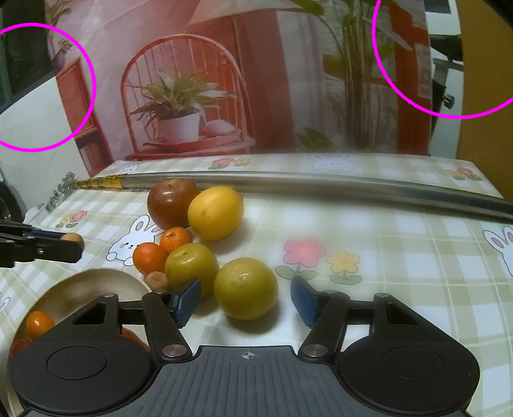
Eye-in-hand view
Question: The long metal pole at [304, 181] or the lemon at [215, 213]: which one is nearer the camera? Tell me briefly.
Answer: Looks like the lemon.

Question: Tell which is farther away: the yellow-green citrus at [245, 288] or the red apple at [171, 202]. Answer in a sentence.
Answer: That's the red apple.

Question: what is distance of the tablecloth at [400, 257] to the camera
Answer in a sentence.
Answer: The camera is 191 mm from the tablecloth at [400, 257].

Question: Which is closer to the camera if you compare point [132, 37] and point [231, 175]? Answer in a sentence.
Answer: Pretty sure it's point [231, 175].

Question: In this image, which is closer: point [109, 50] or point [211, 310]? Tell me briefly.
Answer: Point [211, 310], I think.

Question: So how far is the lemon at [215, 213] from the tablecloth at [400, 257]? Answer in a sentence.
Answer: I get 187 mm.

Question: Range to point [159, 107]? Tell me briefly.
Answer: 630 mm.

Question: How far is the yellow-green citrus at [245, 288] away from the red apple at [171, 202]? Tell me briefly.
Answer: 146 mm

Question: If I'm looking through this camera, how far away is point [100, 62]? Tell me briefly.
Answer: Looks like 545 mm.

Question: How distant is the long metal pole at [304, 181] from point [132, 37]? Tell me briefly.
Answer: 675 mm

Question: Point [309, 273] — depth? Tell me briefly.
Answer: About 204 mm from the camera.

